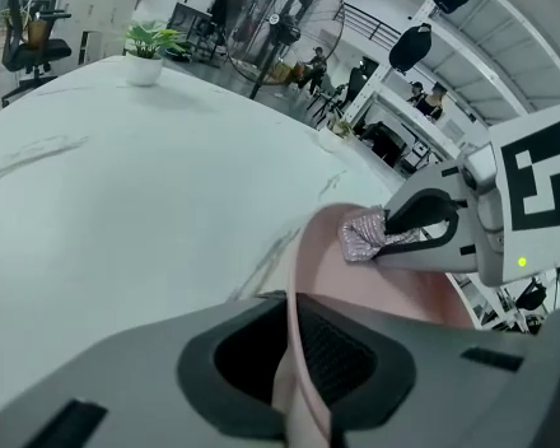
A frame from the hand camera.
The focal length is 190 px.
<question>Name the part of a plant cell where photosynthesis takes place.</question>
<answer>Photosynthesis takes place in the chloroplasts.</answer>
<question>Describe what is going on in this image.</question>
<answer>One gripper holds the rim of a pink dish over a white table while another gripper presses a silvery scrubber against the inside of it, with a large workspace behind.</answer>
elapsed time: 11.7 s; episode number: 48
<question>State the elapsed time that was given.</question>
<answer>The elapsed time is 11.7 s.</answer>
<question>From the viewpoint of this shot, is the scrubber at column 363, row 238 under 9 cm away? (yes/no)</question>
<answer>no</answer>
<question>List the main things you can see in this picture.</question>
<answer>There are gripper jaws, a pink dish, a silvery scrubber, a white table, potted plants, office chairs and a few people in the background.</answer>
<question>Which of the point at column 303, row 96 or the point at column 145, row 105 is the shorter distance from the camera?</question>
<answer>the point at column 145, row 105</answer>
